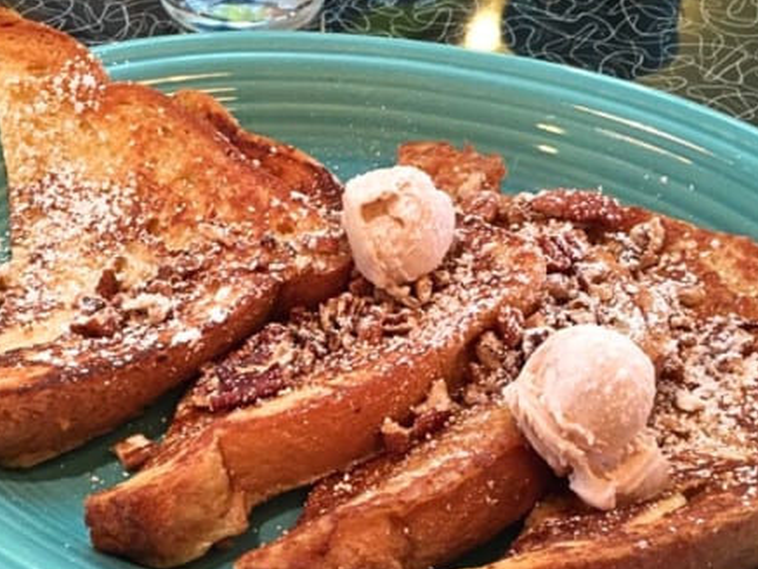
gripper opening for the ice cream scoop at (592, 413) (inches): 1.8
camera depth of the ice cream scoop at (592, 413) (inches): 17.0
